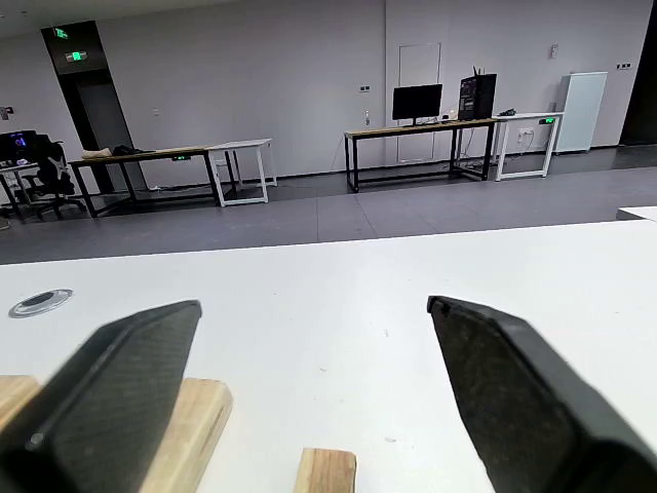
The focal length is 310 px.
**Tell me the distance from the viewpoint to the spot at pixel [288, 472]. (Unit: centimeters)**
The camera is separated from the spot at pixel [288, 472] by 15.1 cm.

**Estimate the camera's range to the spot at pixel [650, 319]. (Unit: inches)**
The spot at pixel [650, 319] appears at a camera distance of 8.7 in.

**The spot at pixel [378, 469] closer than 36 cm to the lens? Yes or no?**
yes

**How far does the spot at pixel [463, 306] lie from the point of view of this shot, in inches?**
The spot at pixel [463, 306] lies at roughly 3.2 in from the camera.

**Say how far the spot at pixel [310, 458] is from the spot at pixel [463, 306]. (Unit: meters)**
distance from the spot at pixel [310, 458] to the spot at pixel [463, 306] is roughly 0.100 m

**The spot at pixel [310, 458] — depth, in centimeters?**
The spot at pixel [310, 458] has a depth from the camera of 13.5 cm.

